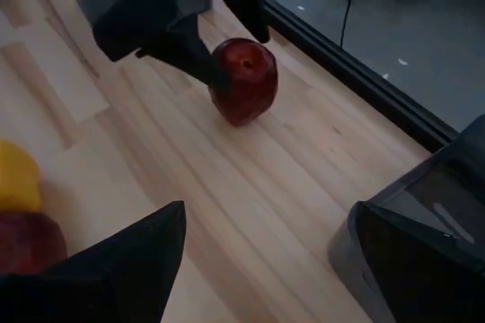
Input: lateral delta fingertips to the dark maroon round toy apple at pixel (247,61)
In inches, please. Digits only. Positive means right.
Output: -0.4
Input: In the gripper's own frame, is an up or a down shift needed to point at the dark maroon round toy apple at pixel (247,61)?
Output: up
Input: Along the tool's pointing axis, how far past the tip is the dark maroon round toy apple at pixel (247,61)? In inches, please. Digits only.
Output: 7.5
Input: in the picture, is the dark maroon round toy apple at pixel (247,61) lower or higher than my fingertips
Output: higher
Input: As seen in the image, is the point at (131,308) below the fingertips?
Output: yes
